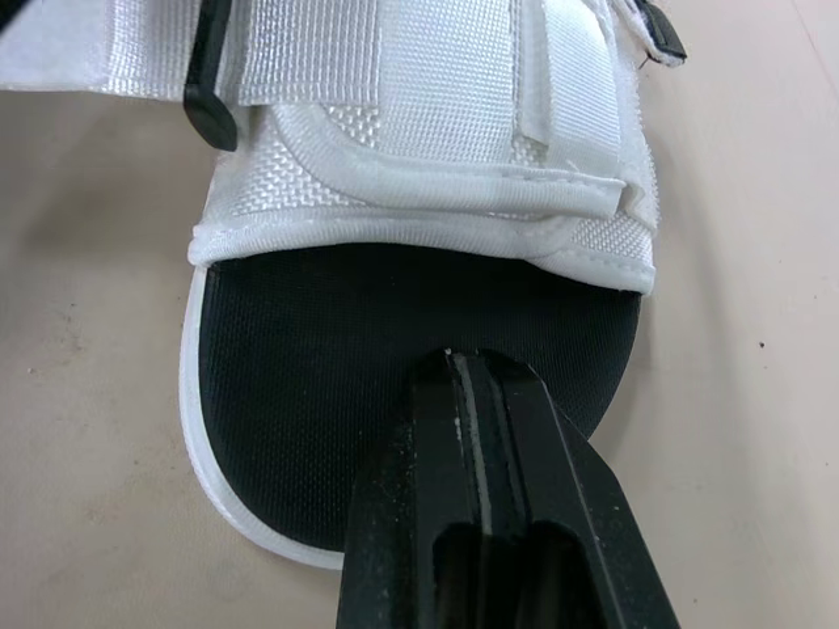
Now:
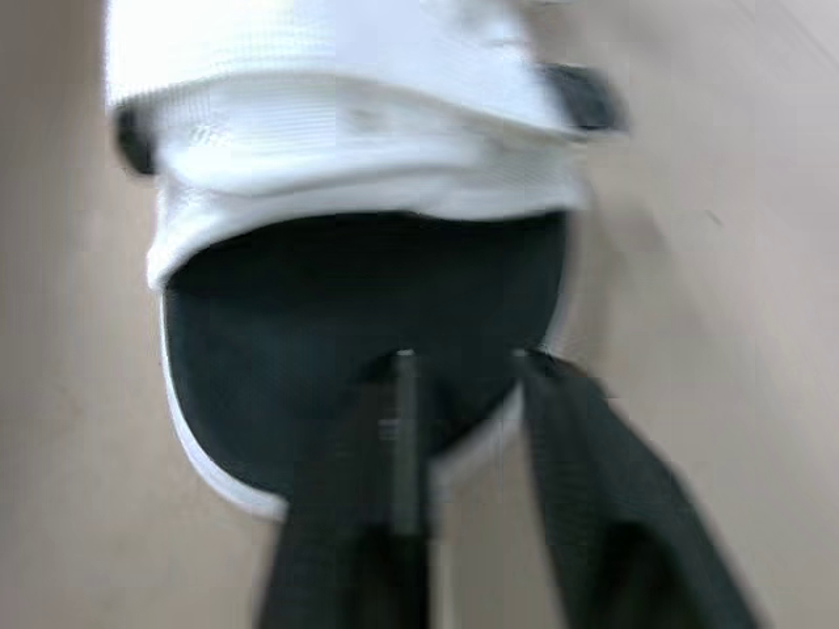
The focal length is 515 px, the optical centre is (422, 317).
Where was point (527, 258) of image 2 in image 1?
[604, 326]
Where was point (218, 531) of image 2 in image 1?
[193, 521]
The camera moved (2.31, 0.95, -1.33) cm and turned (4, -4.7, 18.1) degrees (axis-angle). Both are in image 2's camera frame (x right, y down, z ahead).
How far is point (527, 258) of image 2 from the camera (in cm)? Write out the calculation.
In image 1: (604, 326)
Lens distortion: small
With the camera's turn undone = (604, 326) rotated by (-4, 4.7, -18.1) degrees = (652, 297)
Shift in x = 652 - 527 = 125 px
Pixels from centre = 652 - 422 = 230 px
Depth = (focal length × move right - pixels from centre × move ahead) / shift = (515 × 2.31 - 230 × (-1.33)) / 125 = (1189.65 - (-305.9)) / 125 = 1495.55 / 125 = 12.0 cm
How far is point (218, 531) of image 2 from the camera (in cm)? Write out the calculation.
In image 1: (193, 521)
Lens distortion: small
With the camera's turn undone = (193, 521) rotated by (-4, 4.7, -18.1) degrees = (314, 613)
Shift in x = 314 - 218 = 96 px
Pixels from centre = 314 - 422 = -108 px
Depth = (focal length × move right - pixels from centre × move ahead) / shift = (515 × 2.31 - (-108) × (-1.33)) / 96 = (1189.65 - 143.64) / 96 = 1046.01 / 96 = 10.9 cm
